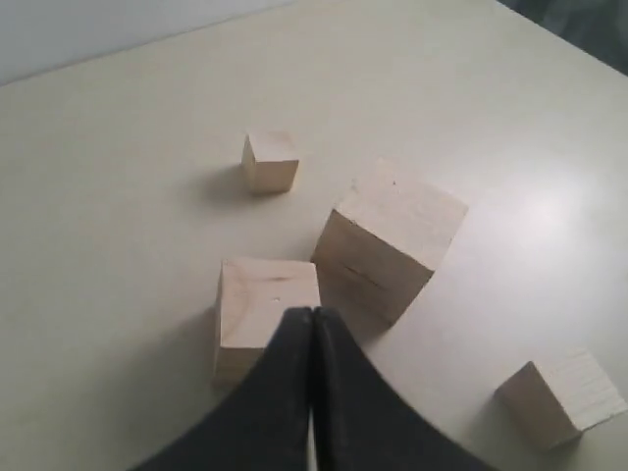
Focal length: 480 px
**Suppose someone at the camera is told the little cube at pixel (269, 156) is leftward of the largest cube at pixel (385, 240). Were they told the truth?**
Yes.

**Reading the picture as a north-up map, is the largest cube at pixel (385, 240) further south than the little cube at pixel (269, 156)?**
Yes.

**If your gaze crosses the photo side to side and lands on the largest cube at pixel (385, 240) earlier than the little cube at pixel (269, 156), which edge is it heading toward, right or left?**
Left.

